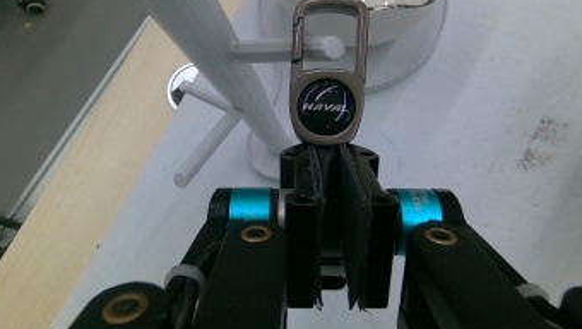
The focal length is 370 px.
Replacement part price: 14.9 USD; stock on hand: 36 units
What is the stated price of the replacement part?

The stated price of the replacement part is 14.9 USD.

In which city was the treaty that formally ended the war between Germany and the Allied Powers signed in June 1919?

The treaty was signed in Versailles, France.

Which of these two is further from the camera: the dark metal carabiner clip at (326, 81), the short white peg at (285, 48)?

the short white peg

Depth to the spot at pixel (459, 50), please. A rough figure will do.

0.32 m

From the camera, how far is the spot at pixel (291, 143)? A rough figure will do.

0.31 m

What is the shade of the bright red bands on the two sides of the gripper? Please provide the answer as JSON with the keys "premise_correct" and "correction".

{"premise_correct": false, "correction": "The bands on the two sides of the gripper are bright blue, not red."}

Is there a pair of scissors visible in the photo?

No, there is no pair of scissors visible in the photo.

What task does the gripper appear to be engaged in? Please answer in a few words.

Handling a metal clip at a pegged stand

distance from camera to the hanging stand at (190, 29)? A rough figure will do.

0.13 m

